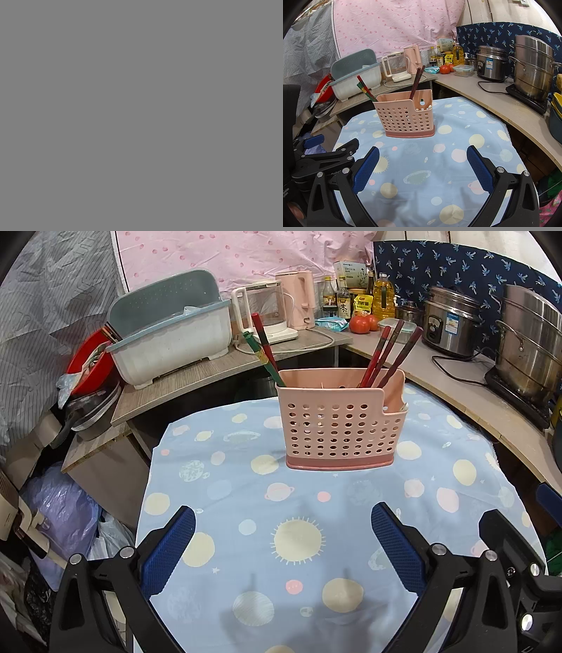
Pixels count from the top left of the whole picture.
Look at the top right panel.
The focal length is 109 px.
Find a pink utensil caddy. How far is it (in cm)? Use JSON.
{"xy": [405, 117], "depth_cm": 32.9}
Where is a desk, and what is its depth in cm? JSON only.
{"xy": [457, 153], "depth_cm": 29.2}
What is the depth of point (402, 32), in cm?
76.4
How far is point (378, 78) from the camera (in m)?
0.690
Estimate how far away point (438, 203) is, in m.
0.185
